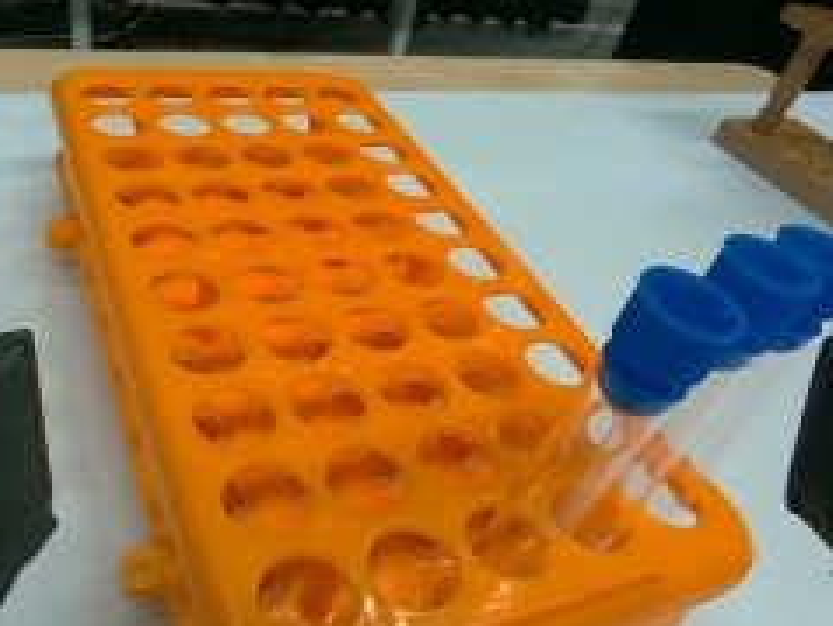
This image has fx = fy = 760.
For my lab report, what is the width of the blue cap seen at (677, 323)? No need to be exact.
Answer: Looks like 15 millimeters.
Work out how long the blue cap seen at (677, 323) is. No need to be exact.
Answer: 23 millimeters.
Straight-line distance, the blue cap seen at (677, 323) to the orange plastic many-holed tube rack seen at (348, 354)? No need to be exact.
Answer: 95 millimeters
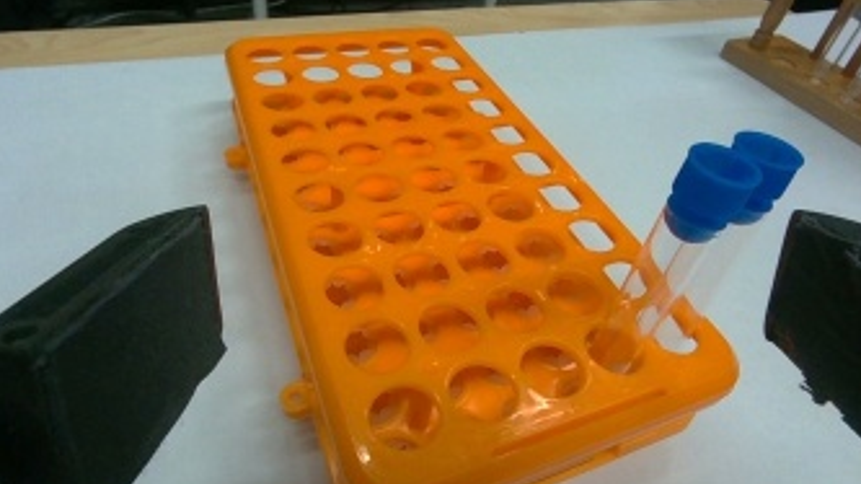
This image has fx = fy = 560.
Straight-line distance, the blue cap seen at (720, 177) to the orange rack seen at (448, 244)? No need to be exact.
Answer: 95 millimeters
